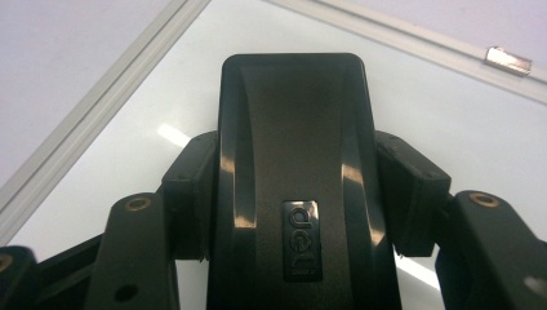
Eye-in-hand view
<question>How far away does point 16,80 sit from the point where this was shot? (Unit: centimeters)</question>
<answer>14.4 cm</answer>
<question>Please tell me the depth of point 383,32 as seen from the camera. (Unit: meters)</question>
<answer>0.137 m</answer>
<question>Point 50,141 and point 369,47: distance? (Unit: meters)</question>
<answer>0.157 m</answer>
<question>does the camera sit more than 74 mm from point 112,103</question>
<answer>yes</answer>
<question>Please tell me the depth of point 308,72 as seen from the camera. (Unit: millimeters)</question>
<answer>87 mm</answer>
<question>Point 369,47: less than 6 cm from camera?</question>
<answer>no</answer>
